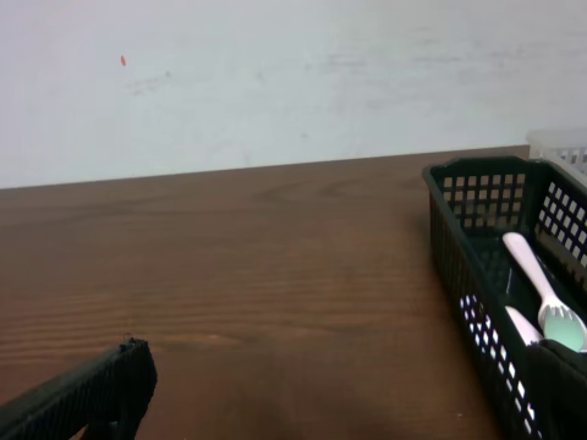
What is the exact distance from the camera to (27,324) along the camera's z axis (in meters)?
0.37

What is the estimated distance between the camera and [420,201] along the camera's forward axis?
0.48 meters

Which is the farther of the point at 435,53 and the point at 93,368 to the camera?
the point at 435,53

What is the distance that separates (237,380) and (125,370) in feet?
0.70

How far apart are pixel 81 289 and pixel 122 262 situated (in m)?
0.05

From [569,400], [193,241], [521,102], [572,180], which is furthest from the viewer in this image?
[521,102]

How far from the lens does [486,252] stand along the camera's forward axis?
14.80 inches

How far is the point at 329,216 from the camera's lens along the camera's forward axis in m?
0.47

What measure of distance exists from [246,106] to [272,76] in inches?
2.21

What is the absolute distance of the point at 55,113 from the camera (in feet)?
1.89

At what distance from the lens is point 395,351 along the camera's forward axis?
0.966ft

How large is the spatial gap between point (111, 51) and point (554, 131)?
0.55 meters

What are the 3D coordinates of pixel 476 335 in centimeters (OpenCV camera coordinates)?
(12.9, 8.1, 26.7)

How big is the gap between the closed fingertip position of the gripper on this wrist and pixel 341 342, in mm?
224

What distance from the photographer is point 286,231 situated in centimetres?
45.5

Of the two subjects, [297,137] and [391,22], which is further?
[297,137]

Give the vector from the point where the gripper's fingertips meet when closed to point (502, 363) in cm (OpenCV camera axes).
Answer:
(11.4, 5.1, 12.7)

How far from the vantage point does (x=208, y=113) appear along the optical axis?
0.57m

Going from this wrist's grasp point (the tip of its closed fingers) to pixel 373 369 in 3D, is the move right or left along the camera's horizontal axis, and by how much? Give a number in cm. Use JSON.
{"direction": "right", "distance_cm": 5.0}

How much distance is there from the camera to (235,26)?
51.4 cm

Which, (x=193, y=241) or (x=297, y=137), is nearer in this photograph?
(x=193, y=241)

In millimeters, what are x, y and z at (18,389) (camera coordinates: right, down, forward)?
(-199, 124, 308)

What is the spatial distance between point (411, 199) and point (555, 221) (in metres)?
0.17

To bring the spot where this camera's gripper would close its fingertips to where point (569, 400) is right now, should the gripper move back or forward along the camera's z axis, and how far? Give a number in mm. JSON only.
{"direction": "back", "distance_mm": 22}

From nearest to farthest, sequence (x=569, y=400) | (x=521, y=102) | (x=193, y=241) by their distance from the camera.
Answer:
(x=569, y=400), (x=193, y=241), (x=521, y=102)

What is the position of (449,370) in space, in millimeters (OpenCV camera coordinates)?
(112, 108, 274)

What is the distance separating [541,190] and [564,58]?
313 millimetres
